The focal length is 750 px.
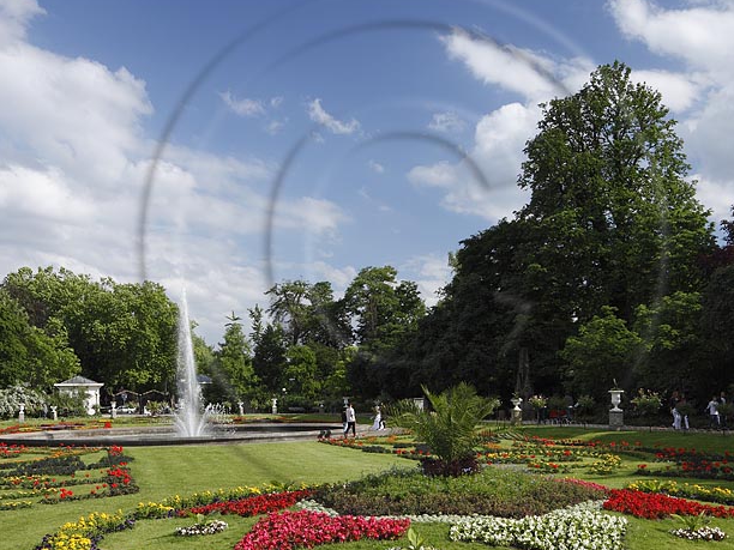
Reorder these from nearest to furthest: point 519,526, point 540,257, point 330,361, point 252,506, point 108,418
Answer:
point 519,526 → point 252,506 → point 540,257 → point 108,418 → point 330,361

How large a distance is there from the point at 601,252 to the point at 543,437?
55.9 feet

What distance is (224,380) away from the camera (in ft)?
208

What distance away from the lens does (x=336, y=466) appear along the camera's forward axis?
69.2 ft

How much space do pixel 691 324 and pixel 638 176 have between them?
1227cm

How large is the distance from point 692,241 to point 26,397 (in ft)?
156

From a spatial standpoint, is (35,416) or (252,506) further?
(35,416)

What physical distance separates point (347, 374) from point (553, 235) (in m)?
22.8

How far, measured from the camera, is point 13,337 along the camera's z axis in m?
65.2

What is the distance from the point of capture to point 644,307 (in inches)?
1490

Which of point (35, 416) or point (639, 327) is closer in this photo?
point (639, 327)

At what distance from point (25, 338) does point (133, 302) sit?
9951 millimetres

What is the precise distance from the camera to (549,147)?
44.7 metres

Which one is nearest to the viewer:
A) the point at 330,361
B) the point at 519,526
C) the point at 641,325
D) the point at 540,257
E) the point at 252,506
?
the point at 519,526

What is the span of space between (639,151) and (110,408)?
49.0 m

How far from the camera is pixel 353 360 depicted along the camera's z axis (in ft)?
199

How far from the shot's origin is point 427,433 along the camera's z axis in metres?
13.2

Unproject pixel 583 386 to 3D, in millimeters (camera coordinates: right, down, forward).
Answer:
(11564, 5927, 40043)

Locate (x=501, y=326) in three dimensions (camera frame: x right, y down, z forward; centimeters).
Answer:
(880, 333, 4885)

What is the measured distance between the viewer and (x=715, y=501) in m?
14.0

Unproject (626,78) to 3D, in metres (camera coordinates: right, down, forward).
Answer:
(16.69, -12.63, 47.24)

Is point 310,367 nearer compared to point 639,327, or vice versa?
point 639,327

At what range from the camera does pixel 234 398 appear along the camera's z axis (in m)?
63.1
